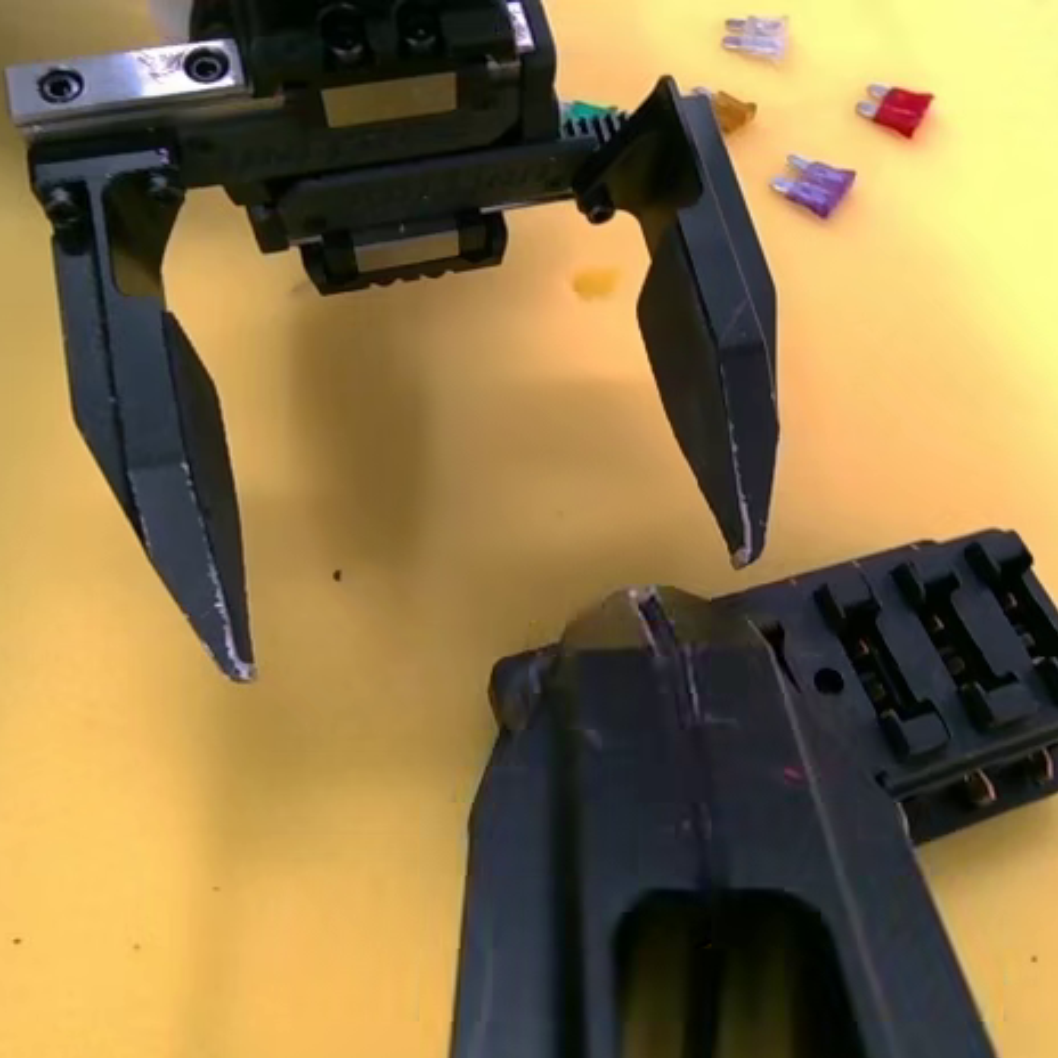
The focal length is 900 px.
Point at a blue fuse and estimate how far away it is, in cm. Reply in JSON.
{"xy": [822, 183], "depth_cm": 23.4}
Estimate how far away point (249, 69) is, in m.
0.122
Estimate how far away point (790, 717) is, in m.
0.070
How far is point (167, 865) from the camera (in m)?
0.138
